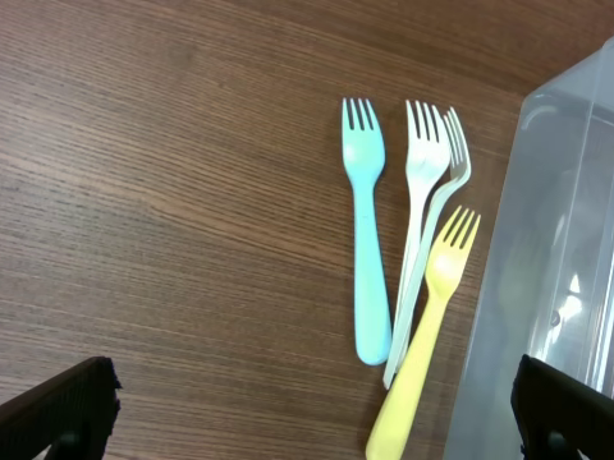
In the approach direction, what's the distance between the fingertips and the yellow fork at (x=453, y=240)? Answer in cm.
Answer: 15.8cm
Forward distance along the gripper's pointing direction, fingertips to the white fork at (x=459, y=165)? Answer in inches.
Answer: 6.8in
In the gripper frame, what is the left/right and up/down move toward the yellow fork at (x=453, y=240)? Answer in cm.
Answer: 8.5cm right, 4.6cm down
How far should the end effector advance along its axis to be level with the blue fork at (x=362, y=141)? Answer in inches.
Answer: 6.7in
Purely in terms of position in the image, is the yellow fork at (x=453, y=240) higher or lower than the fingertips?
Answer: Higher
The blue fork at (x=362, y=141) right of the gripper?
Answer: Yes
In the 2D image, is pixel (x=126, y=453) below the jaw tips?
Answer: Yes
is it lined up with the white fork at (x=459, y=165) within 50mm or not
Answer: No
